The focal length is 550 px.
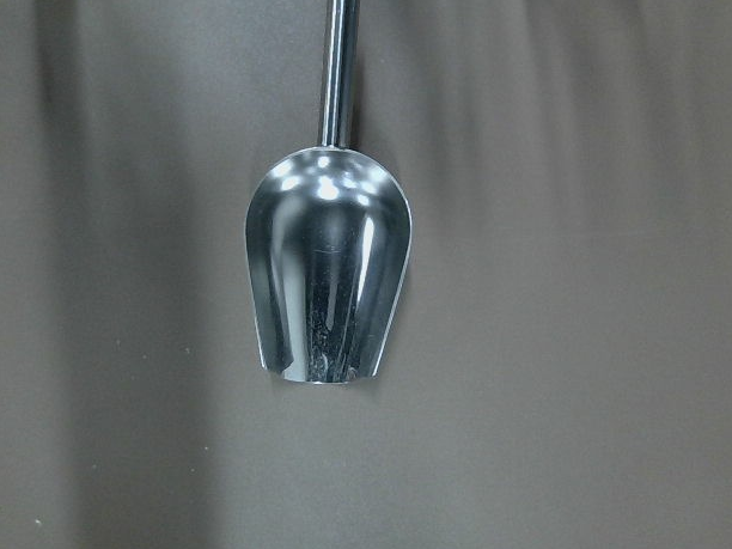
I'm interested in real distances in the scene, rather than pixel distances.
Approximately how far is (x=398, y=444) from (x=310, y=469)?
0.195 ft

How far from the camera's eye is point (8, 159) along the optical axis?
342 mm

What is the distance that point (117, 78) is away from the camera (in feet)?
1.141

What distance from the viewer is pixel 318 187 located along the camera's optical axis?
313 mm

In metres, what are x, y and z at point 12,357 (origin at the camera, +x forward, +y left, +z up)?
(0.342, 0.220, -0.051)

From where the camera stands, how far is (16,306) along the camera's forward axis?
34.3 cm

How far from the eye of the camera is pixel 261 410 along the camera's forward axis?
1.164ft

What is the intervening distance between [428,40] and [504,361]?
0.218 metres

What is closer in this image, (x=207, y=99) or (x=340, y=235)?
(x=340, y=235)

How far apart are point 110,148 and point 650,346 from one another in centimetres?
37.6

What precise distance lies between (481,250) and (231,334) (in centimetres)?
17.2

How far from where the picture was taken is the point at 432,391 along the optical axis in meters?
0.363

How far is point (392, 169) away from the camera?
0.363m

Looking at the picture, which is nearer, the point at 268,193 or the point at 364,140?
the point at 268,193

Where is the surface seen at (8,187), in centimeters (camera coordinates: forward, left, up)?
(34.2, 22.3, 5.5)

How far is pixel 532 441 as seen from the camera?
369mm

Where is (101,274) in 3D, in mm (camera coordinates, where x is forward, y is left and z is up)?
(347, 167, 0)

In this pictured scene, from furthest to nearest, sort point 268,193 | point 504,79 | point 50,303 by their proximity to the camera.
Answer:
point 504,79
point 50,303
point 268,193

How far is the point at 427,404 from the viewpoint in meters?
0.363

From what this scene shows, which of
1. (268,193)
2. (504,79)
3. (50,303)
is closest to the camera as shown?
(268,193)

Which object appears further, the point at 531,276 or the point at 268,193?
the point at 531,276

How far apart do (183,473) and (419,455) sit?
151 millimetres

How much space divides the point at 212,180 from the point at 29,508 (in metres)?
0.236
